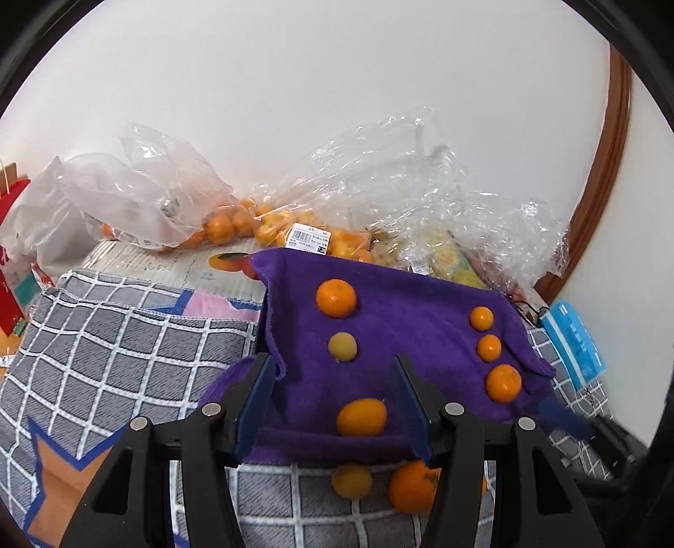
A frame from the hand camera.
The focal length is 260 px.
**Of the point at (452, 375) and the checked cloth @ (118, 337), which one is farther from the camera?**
point at (452, 375)

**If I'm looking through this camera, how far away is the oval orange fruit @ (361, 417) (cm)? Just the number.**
16.1

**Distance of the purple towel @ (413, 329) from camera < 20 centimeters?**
No

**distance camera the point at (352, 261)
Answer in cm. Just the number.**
29.8

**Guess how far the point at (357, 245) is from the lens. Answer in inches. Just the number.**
13.4

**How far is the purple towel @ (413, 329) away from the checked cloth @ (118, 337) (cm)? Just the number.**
30.6

